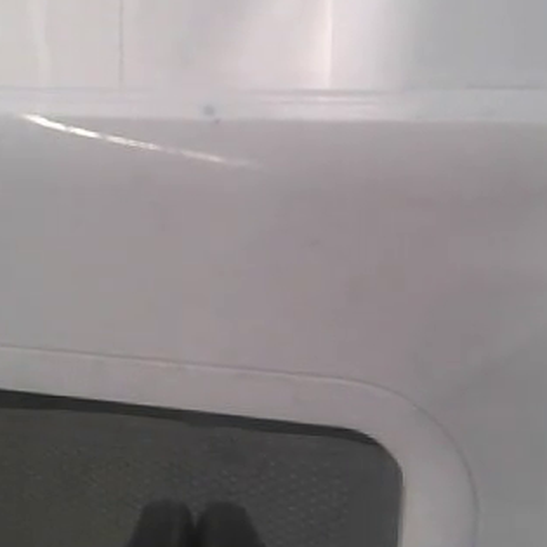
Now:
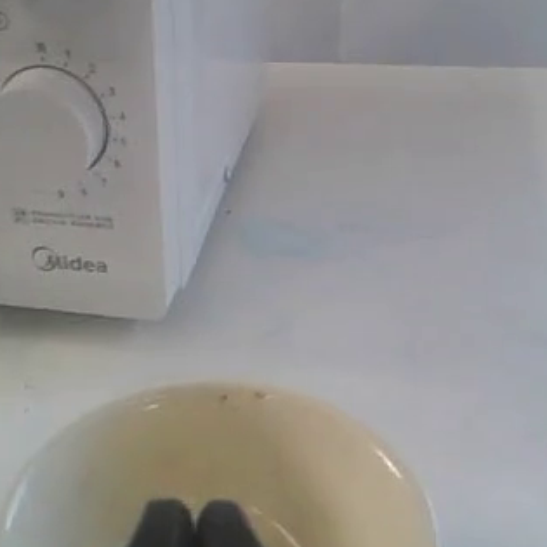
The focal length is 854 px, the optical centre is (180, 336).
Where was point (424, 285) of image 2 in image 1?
out of view
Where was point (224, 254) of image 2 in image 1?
out of view
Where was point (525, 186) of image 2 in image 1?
out of view
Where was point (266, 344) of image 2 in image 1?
out of view
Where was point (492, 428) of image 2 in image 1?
out of view
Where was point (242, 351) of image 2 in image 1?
out of view
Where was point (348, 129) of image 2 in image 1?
out of view
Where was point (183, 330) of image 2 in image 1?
out of view
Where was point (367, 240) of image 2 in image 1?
out of view
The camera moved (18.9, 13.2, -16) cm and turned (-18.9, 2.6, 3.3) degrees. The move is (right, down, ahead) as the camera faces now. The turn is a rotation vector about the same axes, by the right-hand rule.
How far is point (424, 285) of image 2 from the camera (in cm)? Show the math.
Same point in image 1: out of view, so can't triangulate
Depth ≈ 40.2 cm
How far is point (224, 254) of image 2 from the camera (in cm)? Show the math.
Same point in image 1: out of view, so can't triangulate
Depth ≈ 43.1 cm
